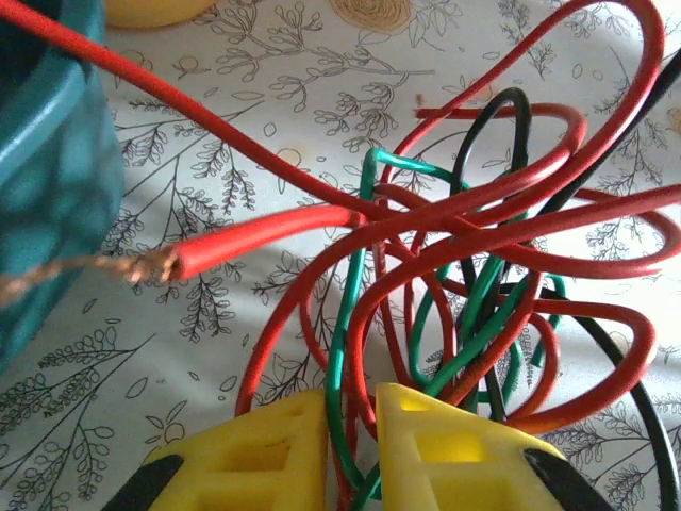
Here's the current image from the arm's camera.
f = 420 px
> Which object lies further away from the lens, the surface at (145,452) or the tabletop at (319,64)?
The tabletop at (319,64) is deeper.
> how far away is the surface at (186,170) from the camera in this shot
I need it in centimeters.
Its depth is about 13.7 cm.
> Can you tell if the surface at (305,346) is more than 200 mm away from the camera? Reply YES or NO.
NO.
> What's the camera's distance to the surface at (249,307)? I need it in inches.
That's 4.9 in.
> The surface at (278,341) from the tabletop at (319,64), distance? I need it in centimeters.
Estimated: 11.3 cm.
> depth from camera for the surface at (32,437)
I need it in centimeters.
Estimated at 10.1 cm.
